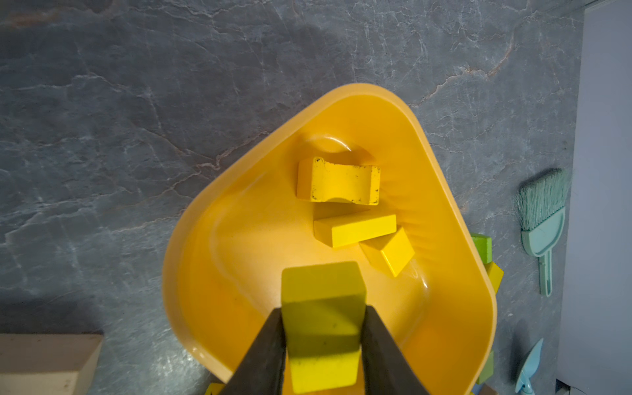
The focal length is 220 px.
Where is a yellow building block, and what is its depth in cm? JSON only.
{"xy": [321, 297], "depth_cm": 7.5}
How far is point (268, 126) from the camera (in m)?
0.165
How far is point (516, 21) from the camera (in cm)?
29.1
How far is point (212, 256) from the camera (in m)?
0.149
